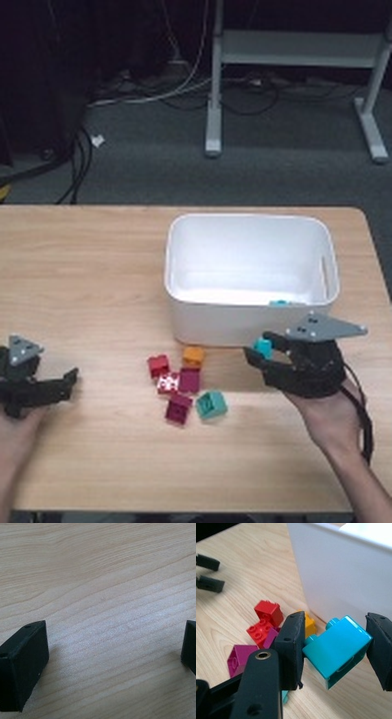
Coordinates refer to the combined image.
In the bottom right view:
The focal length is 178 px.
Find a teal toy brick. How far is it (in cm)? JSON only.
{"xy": [336, 647], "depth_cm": 8.9}
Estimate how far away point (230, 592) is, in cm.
32.7
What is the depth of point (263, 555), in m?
0.400
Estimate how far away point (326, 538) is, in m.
0.136
